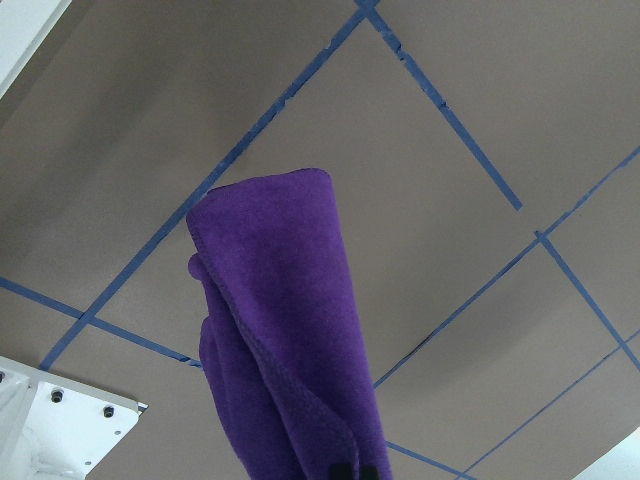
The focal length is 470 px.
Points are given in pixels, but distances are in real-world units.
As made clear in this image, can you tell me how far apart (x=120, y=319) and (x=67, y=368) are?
0.083 m

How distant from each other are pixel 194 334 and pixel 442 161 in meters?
0.337

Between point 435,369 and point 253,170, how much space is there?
0.446 metres

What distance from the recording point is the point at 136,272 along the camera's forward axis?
46.1 centimetres

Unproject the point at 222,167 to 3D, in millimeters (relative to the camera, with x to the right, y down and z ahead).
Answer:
(-91, -70, 433)

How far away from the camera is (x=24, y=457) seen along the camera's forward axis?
0.493 metres

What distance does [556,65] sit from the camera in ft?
1.606

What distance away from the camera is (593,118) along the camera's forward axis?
21.48 inches

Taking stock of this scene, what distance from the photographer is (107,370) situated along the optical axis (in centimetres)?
51.4

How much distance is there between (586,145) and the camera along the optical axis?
0.565 meters

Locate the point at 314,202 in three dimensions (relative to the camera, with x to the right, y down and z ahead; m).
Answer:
(-0.004, -0.025, 0.284)

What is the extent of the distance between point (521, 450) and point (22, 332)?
939 mm

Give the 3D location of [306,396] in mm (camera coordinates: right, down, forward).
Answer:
(-6, 65, 197)

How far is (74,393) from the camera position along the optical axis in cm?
49.7

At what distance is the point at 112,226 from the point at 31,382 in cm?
19.3

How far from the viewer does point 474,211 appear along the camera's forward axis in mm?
564

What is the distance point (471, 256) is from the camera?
0.605 m

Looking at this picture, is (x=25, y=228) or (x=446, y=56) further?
(x=446, y=56)

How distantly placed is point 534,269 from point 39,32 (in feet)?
2.075

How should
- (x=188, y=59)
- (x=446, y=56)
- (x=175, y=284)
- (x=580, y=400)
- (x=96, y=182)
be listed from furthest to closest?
1. (x=580, y=400)
2. (x=175, y=284)
3. (x=446, y=56)
4. (x=96, y=182)
5. (x=188, y=59)

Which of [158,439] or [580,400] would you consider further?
[580,400]

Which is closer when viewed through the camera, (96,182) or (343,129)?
(96,182)

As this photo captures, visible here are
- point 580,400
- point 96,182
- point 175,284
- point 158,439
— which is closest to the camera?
point 96,182
